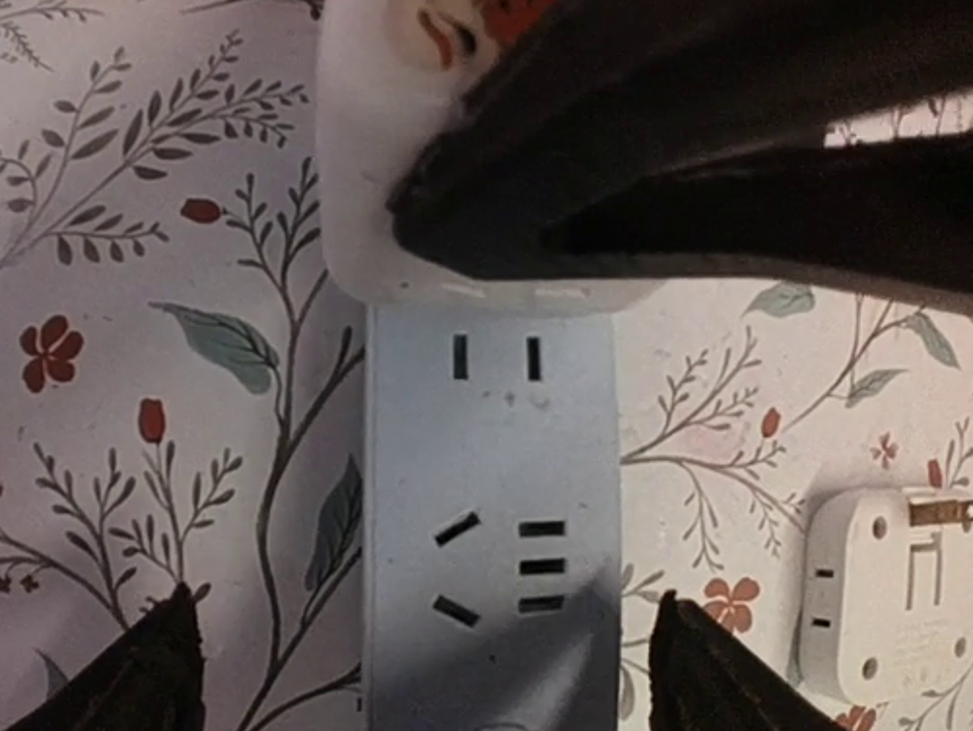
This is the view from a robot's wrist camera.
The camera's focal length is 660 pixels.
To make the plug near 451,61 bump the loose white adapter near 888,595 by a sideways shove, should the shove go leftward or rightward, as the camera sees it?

Rightward.

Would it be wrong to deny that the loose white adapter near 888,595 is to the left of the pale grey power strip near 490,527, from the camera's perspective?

No.

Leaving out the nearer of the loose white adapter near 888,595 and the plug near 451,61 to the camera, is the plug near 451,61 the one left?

No.

